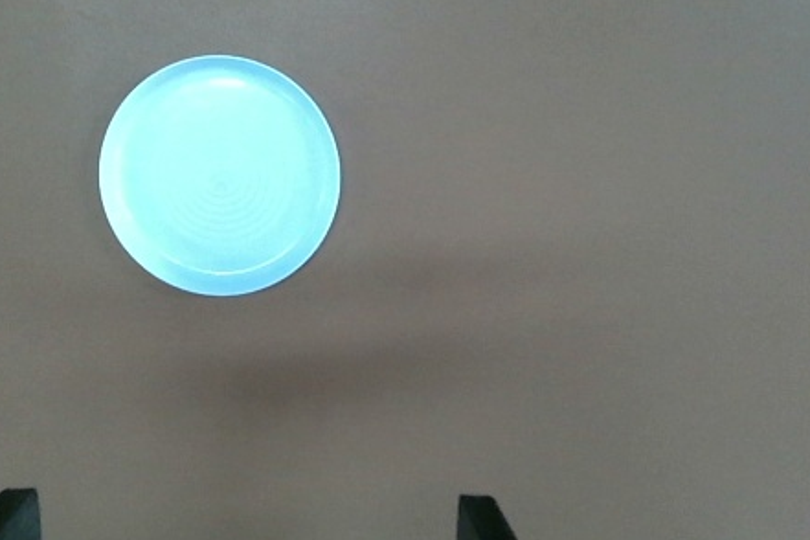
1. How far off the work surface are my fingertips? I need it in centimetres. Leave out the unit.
42
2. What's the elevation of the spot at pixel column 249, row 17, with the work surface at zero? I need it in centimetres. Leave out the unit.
0
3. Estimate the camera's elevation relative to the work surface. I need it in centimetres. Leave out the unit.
57
